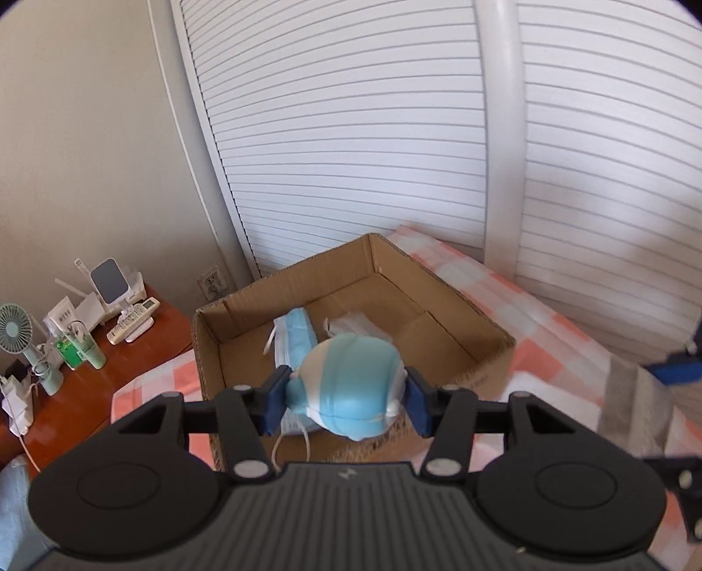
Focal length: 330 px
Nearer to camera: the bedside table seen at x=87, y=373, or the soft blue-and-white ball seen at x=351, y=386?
The nearer to the camera, of the bedside table seen at x=87, y=373 and the soft blue-and-white ball seen at x=351, y=386, is the soft blue-and-white ball.
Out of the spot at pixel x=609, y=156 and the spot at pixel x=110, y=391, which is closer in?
Of the spot at pixel x=110, y=391 and the spot at pixel x=609, y=156, the one nearer the lens is the spot at pixel x=609, y=156.
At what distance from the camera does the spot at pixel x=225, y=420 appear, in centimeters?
Relative to the camera, the spot at pixel x=225, y=420 sits at a depth of 8.2 centimeters.
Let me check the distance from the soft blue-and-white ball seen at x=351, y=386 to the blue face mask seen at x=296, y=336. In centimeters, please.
Between the soft blue-and-white ball seen at x=351, y=386 and the blue face mask seen at x=296, y=336, the distance is 24.0 centimeters.
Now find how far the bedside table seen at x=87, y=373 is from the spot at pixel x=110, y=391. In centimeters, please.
Between the spot at pixel x=110, y=391 and the bedside table seen at x=87, y=373, the distance is 11.0 centimeters.
